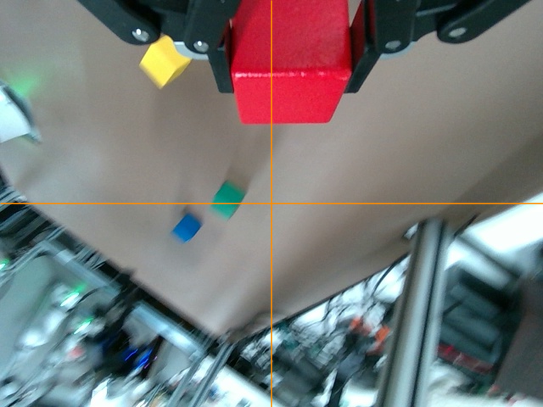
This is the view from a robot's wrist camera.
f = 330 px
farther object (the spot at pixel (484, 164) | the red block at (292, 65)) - The spot at pixel (484, 164).
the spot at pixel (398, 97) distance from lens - 42.2 centimetres.
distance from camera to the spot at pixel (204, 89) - 55.9 centimetres.
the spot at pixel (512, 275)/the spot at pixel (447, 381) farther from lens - The spot at pixel (447, 381).
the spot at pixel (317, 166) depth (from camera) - 56.3 centimetres.
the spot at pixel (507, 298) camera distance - 56.5 centimetres.
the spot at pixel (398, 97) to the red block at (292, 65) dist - 34.7 centimetres.
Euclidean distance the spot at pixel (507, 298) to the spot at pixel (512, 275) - 5.6 centimetres.
